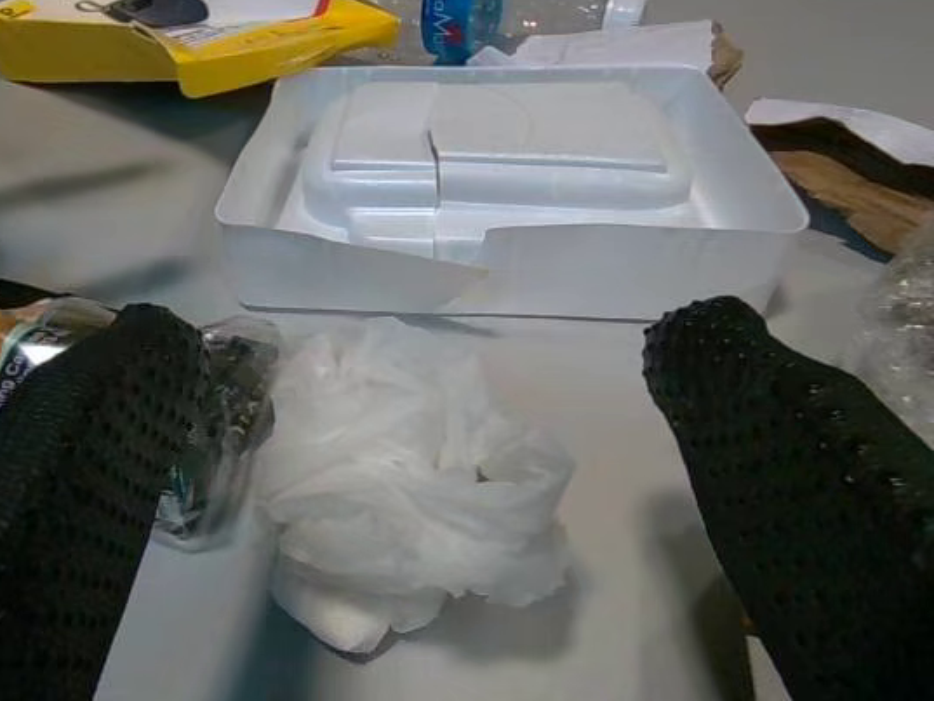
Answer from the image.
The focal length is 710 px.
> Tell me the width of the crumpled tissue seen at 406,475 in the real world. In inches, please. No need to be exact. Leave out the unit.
2
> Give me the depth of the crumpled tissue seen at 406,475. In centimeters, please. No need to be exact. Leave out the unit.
11
